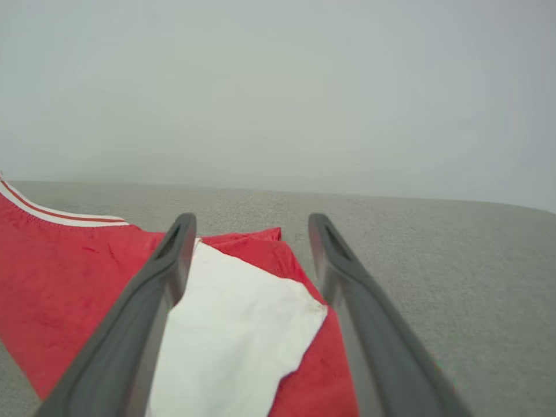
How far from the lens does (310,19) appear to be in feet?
1.50

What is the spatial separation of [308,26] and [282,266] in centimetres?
40.5

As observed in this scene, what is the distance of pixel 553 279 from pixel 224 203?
0.36 metres

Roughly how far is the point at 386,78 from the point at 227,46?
0.911 feet

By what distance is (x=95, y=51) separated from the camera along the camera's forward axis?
51.1cm

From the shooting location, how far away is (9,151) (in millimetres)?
651

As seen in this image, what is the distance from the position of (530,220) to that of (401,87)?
10.71 inches

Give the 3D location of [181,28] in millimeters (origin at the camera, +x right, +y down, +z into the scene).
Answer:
(-170, -321, 480)

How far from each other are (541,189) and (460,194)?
0.14 metres

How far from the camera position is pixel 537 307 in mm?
248

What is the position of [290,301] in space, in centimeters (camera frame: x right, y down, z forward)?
(1.0, 7.6, 23.4)

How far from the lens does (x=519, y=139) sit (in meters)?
0.52

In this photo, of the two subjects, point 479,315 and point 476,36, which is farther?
point 476,36

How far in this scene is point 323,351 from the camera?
20.2 centimetres

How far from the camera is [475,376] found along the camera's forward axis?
0.645 feet

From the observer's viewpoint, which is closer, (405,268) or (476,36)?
(405,268)

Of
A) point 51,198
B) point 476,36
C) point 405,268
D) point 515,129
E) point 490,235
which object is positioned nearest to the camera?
point 405,268

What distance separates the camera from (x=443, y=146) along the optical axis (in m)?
0.54

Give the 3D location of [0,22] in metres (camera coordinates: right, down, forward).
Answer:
(-0.568, -0.385, 0.495)

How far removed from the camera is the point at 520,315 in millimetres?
241

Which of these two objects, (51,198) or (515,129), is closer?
(51,198)

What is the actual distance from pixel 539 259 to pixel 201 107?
0.54 m

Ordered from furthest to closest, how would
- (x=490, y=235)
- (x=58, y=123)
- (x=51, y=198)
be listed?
(x=58, y=123) → (x=51, y=198) → (x=490, y=235)
